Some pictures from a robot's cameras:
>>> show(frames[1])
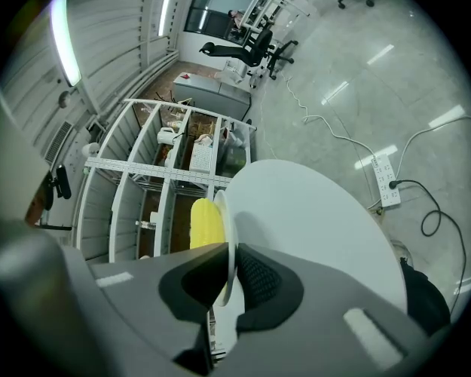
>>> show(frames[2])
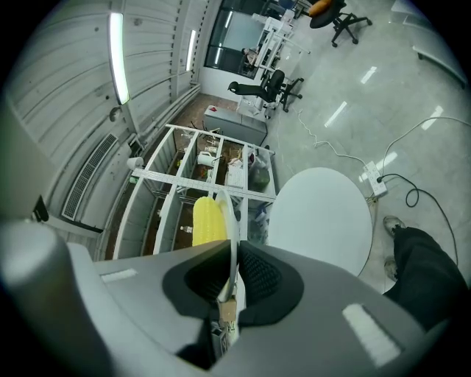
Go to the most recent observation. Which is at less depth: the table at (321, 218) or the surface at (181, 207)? the table at (321, 218)
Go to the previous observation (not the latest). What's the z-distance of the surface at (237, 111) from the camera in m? roughly 1.98 m
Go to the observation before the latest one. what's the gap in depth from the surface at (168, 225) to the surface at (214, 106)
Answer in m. roughly 0.61 m
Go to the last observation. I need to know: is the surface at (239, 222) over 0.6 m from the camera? yes
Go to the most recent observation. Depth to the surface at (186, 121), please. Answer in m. roughly 2.67 m
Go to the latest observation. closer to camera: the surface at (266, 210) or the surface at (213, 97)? the surface at (266, 210)
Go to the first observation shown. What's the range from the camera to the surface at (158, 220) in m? roughly 0.82 m
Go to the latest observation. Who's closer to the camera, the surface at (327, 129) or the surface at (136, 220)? the surface at (327, 129)
